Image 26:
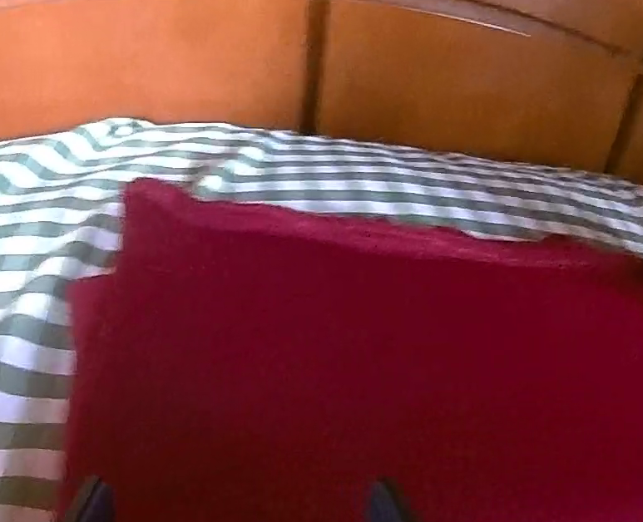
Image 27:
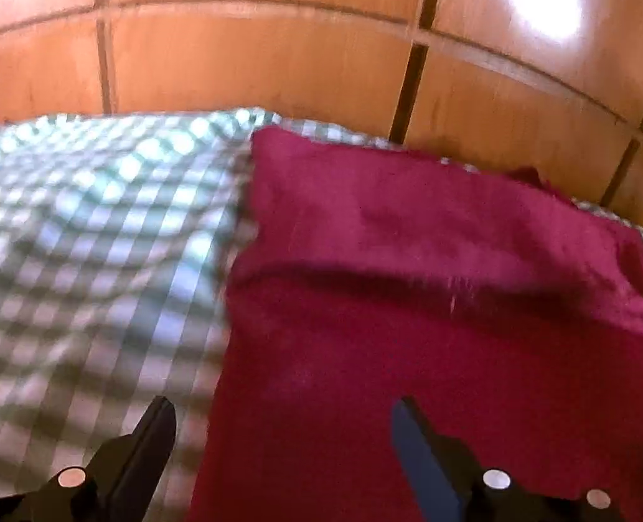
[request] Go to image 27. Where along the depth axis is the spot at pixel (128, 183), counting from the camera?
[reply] 27.8 centimeters.
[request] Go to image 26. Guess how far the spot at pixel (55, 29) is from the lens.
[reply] 41.1 centimeters.
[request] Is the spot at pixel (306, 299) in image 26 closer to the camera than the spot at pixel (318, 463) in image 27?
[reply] No.
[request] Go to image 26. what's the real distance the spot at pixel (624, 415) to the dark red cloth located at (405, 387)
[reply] 11.2 centimeters.
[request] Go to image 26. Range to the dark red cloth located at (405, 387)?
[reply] 19.5 centimeters.
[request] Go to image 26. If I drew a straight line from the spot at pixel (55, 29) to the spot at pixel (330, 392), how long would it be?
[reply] 43.7 centimeters.
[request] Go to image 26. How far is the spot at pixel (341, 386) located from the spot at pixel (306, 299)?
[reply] 4.7 centimeters.
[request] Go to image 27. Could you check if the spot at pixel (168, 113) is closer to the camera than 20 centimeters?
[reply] No.
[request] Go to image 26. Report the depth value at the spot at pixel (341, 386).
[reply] 19.0 centimeters.
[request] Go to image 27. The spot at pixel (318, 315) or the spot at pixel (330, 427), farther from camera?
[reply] The spot at pixel (318, 315).
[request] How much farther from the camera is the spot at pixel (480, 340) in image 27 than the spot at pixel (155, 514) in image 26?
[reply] 7.7 centimeters.
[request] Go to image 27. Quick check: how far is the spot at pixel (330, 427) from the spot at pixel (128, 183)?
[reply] 24.2 centimeters.
